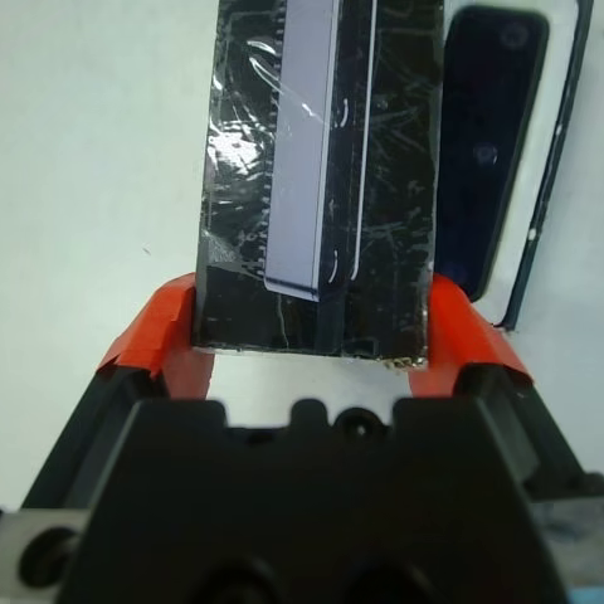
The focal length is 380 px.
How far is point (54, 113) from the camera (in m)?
0.17
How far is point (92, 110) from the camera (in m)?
0.16
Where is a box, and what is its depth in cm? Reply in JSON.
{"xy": [320, 204], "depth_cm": 9.6}
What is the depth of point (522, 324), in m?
0.13
